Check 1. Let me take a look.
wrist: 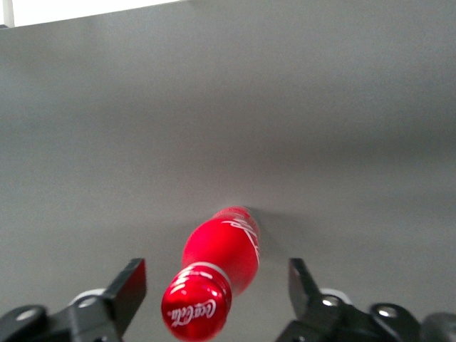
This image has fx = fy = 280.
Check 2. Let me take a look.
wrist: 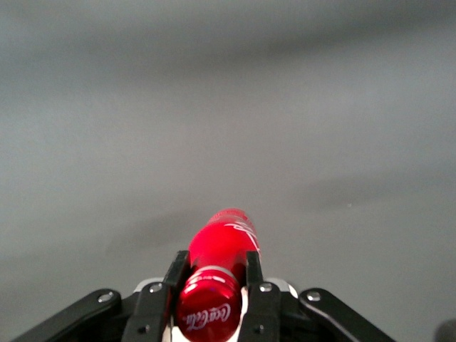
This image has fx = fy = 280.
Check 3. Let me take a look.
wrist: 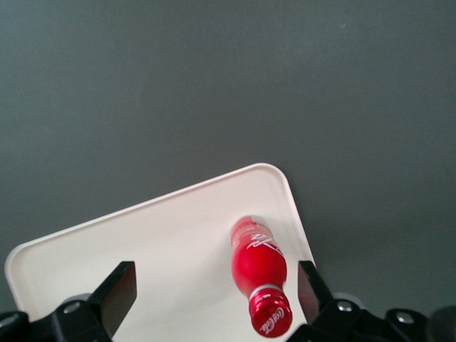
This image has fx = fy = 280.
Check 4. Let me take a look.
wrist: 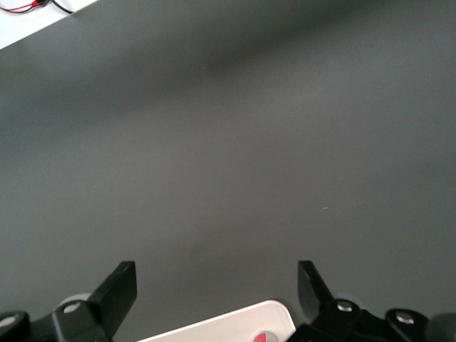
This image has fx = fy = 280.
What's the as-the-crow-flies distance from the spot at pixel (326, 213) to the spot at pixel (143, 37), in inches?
18.1
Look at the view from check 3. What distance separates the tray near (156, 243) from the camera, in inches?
14.2
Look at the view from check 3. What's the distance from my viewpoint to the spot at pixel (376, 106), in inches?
14.1
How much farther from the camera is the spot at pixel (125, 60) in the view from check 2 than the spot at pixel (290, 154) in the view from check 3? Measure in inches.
4.7
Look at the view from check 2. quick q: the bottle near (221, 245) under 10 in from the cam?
yes
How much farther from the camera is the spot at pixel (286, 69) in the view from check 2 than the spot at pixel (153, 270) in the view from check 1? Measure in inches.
7.3
